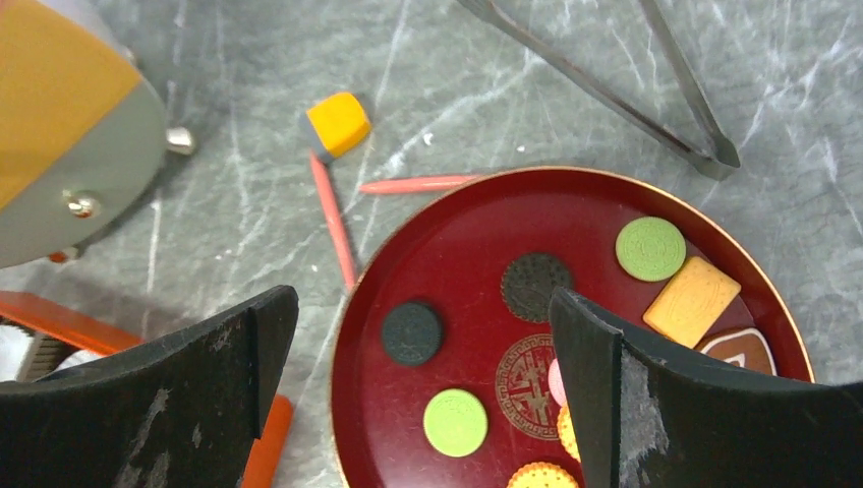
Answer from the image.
<question>The yellow block at 339,121, left or right of the fingertips, and how much in centimetres?</question>
<answer>Left: 7.7 cm.</answer>
<question>From the tips of the fingers, how far is it to the orange-yellow square at 692,301 in centimetres?</question>
<answer>22.0 cm.</answer>
<question>Would moving the gripper 13 cm in its pointing direction leave it still before the yellow block at 339,121? Write 1 for yes and 0 for no.</question>
<answer>1</answer>
